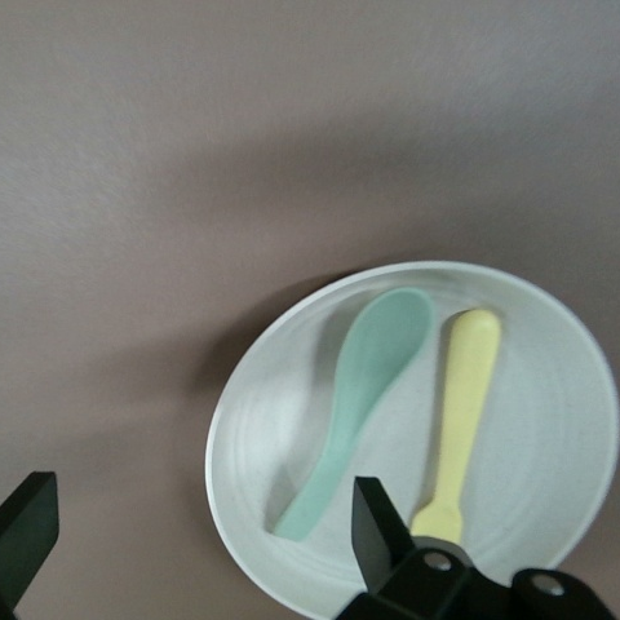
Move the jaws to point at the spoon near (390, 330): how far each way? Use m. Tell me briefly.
About 0.082 m to the right and 0.049 m up.
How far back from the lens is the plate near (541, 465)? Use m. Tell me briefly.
Depth: 0.265 m.
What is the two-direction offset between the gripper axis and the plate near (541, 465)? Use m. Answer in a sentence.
In gripper coordinates, pointing the fingers straight at the plate near (541, 465) calls for a shift of 0.173 m to the right and 0.027 m down.
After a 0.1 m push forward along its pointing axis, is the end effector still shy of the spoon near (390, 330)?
no
